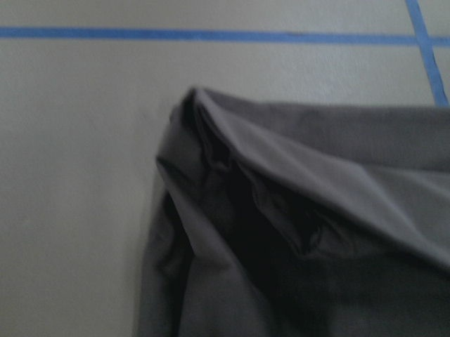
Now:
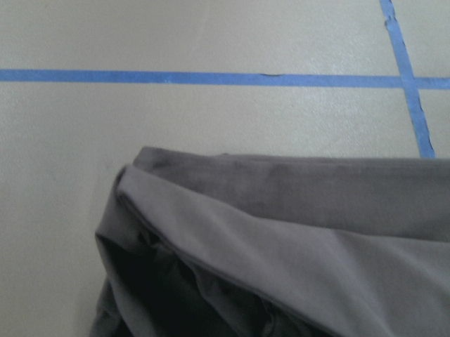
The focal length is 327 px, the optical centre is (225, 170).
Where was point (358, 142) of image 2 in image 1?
[379, 94]
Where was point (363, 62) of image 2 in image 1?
[380, 22]
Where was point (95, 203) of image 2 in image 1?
[135, 148]
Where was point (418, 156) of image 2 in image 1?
[434, 104]
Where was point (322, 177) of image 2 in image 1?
[347, 123]
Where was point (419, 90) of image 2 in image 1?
[433, 48]
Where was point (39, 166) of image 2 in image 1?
[79, 114]
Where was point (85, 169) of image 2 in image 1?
[124, 117]
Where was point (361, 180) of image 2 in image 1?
[384, 126]
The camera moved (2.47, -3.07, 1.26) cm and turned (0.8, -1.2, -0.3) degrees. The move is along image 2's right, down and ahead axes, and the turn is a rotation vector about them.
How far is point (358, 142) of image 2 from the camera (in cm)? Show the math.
Same point in image 1: (379, 94)
Lens distortion: small
Corrected for the turn = (379, 94) rotated by (-0.8, 1.2, 0.3) degrees = (387, 99)
Parallax in y = 99 − 142 = -43 px
Pixels from centre = 99 − 170 = -71 px
Depth = (focal length × move down − pixels from centre × move ahead) ÷ parallax = (327 × (-3.07) − (-71) × 1.26) ÷ (-43) = (-1003.89 − (-89.46)) ÷ (-43) = -914.43 ÷ (-43) = 21.3 cm
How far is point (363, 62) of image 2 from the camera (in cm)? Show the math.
Same point in image 1: (380, 22)
Lens distortion: small
Corrected for the turn = (380, 22) rotated by (-0.8, 1.2, 0.3) degrees = (388, 27)
Parallax in y = 27 − 62 = -35 px
Pixels from centre = 27 − 170 = -143 px
Depth = (focal length × move down − pixels from centre × move ahead) ÷ parallax = (327 × (-3.07) − (-143) × 1.26) ÷ (-35) = (-1003.89 − (-180.18)) ÷ (-35) = -823.71 ÷ (-35) = 23.5 cm
